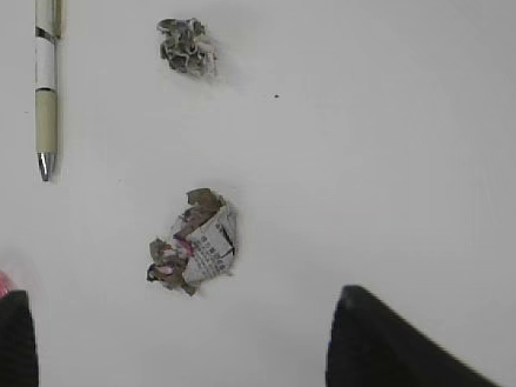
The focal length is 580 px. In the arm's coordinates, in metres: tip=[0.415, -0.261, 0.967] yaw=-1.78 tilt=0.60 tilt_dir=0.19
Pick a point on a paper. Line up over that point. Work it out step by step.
Paper: at (199, 252)
Going straight down, the gripper lands at: (263, 273)
Error right in the image ≈ -0.031 m
Error up in the image ≈ 0.011 m
Image right, in the arm's axes = (cos(yaw), sin(yaw)) = (cos(-1.78), sin(-1.78)) = (-0.208, -0.978)
Image up, in the arm's axes = (-sin(yaw), cos(yaw)) = (0.978, -0.208)
Move = error right × image right + error up × image up = -0.031 × (-0.208, -0.978) + 0.011 × (0.978, -0.208) = (0.017, 0.028) m
Goal = tip + move = (0.415, -0.261) + (0.017, 0.028) = (0.432, -0.233) m
Length of the move = √(0.017² + 0.028²) = 0.033 m
Lined up already (within 0.02 m)? 0.033 ≥ 0.02, so no
